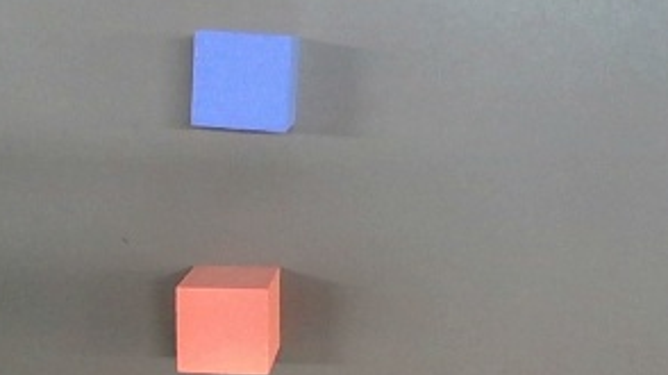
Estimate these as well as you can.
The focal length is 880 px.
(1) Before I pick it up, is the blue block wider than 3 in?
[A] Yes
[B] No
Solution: [B] No
